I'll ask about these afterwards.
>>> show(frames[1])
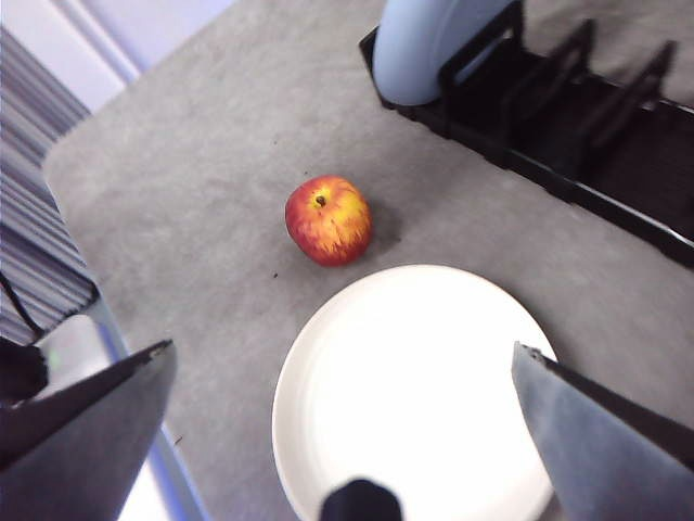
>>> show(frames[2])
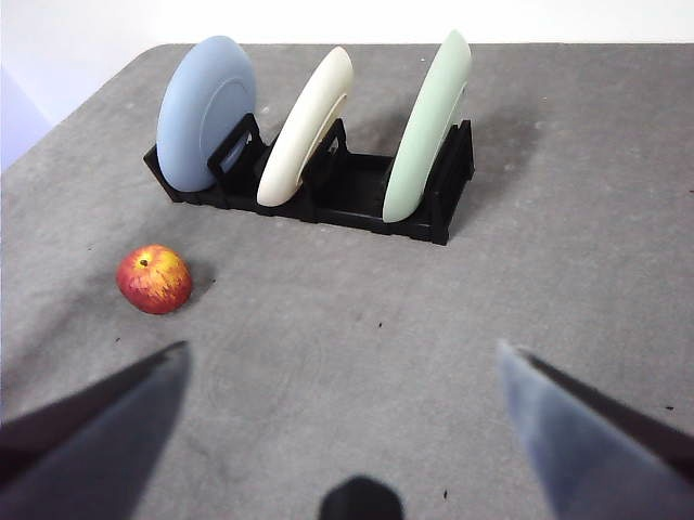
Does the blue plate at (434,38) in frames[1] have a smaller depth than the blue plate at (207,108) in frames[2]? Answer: yes
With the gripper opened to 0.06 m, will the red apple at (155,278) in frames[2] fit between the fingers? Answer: no
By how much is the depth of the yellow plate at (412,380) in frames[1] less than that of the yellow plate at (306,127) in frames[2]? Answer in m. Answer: 0.114 m
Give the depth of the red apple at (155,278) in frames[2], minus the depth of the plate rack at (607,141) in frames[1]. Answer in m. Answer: 0.133 m
